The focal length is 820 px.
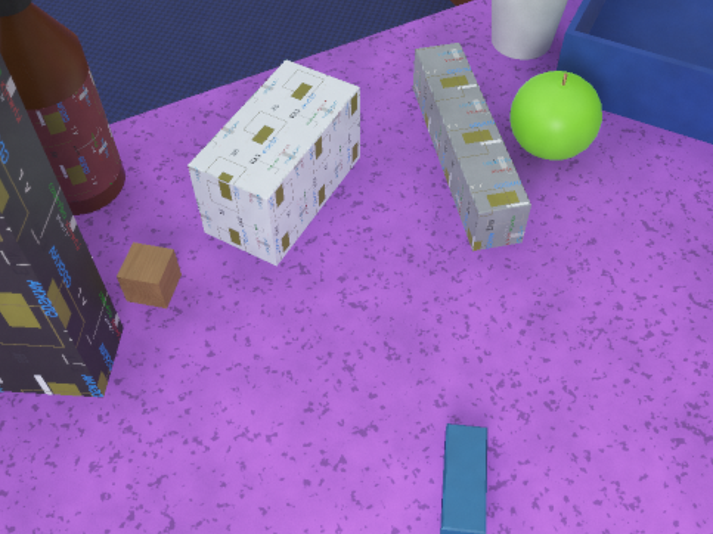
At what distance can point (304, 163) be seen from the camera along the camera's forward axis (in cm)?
55.3

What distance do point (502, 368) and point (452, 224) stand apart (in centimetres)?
12.2

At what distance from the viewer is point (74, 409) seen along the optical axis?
1.704 feet

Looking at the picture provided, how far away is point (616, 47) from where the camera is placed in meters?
0.623

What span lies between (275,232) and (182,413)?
0.134m

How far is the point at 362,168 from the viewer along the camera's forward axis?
25.10 inches

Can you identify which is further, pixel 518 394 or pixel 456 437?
pixel 518 394

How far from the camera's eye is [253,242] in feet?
1.885

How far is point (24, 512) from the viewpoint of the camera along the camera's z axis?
48.1cm

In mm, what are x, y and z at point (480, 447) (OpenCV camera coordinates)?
(73, 106, 486)

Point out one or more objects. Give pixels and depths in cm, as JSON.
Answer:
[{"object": "cube", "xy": [149, 275], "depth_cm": 54.3}, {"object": "box", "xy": [278, 161], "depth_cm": 54.2}, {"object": "block", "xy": [464, 483], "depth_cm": 47.3}]

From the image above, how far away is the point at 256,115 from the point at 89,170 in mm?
128

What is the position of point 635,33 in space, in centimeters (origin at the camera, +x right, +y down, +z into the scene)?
(25.0, -21.0, 72.6)

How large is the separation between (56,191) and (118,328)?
0.138 m

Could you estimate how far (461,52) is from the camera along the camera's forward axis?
2.137ft

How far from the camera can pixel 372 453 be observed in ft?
1.641
